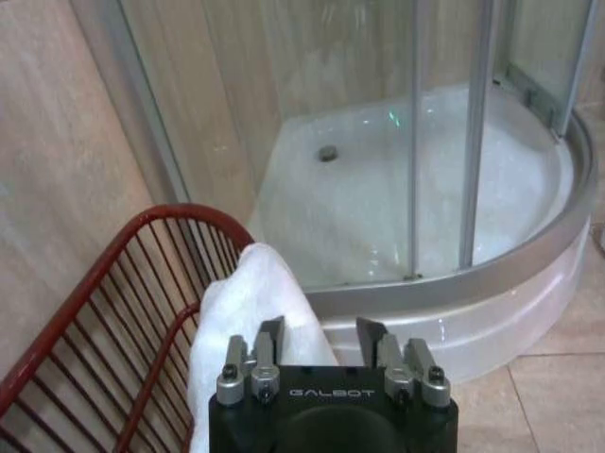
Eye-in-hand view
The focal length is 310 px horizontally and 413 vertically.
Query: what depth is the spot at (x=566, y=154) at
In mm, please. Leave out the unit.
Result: 693
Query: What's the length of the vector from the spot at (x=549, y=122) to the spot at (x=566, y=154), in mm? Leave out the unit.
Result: 103
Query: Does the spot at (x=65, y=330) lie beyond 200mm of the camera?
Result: yes
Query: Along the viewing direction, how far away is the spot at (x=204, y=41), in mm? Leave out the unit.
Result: 367
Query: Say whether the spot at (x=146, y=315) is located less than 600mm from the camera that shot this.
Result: yes
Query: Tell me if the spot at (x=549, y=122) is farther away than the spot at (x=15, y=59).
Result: yes
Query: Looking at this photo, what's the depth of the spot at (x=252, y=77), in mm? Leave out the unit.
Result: 383
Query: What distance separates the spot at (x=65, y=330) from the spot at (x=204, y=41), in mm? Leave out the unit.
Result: 281
